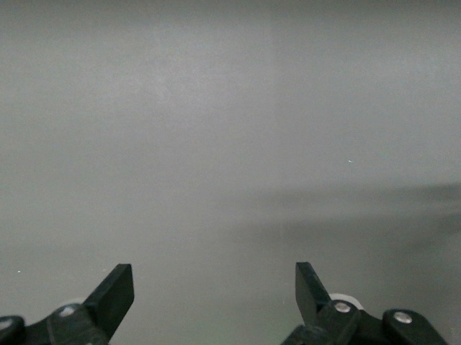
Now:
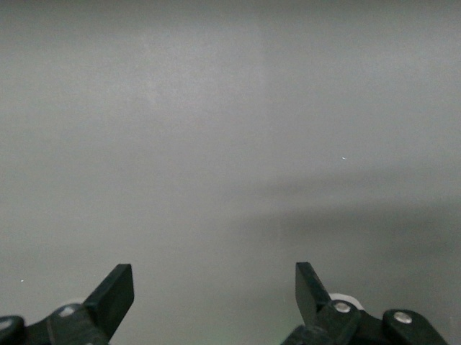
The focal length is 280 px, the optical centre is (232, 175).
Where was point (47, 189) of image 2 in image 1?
[49, 179]
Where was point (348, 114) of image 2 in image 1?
[356, 117]
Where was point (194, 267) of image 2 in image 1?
[194, 265]
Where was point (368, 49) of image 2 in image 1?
[379, 53]
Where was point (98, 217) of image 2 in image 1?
[99, 210]
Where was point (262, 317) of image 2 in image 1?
[260, 319]
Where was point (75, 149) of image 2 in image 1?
[80, 140]
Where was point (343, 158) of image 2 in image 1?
[350, 161]
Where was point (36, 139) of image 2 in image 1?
[41, 128]
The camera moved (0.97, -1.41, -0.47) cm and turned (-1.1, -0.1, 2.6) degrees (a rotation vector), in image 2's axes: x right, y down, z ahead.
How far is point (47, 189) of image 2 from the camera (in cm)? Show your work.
Match in image 1: (49, 179)
Lens distortion: small
Without the rotation = (49, 179) rotated by (1.1, 0.1, -2.6) degrees = (50, 182)
Shift in y = 182 - 189 = -7 px, too small to triangulate
Depth ≈ 56.3 cm
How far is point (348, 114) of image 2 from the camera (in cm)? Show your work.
Match in image 1: (356, 117)
Lens distortion: small
Without the rotation = (356, 117) rotated by (1.1, 0.1, -2.6) degrees = (354, 106)
Shift in y = 106 - 114 = -8 px, too small to triangulate
Depth ≈ 52.1 cm
